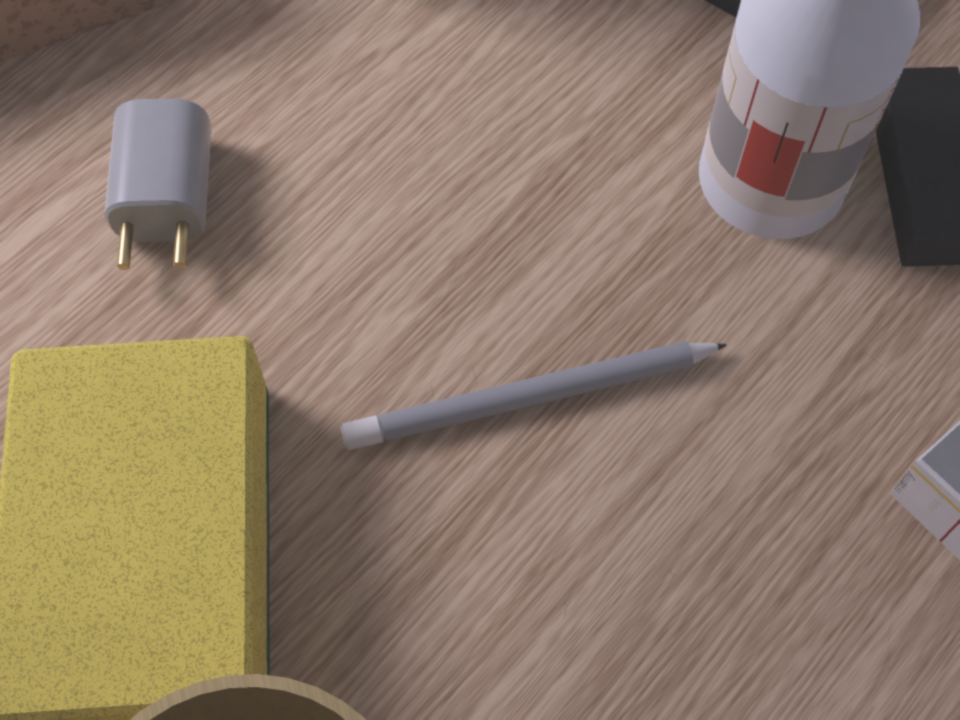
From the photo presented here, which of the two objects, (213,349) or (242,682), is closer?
(242,682)

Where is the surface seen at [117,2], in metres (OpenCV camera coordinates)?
(-0.137, -0.135, 0.519)

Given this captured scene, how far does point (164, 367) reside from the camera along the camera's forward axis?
16.53 inches

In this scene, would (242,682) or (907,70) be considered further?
(907,70)

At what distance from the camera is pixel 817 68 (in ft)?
1.323

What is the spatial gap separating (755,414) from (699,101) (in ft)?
0.420

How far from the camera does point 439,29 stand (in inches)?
20.74

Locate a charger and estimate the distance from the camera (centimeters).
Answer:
(158, 175), 46.6 centimeters

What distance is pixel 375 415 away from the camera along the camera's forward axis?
449 mm

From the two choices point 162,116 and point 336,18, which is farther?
point 336,18

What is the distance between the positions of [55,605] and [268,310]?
5.14 inches

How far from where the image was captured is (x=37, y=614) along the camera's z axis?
15.20 inches

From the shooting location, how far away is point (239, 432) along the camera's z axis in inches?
16.16

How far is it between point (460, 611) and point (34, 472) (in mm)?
135

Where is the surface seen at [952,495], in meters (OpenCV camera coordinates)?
(0.142, 0.041, 0.413)

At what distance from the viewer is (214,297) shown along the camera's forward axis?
0.475 meters

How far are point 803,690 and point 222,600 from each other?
6.95 inches

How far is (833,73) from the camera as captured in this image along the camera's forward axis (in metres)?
0.403
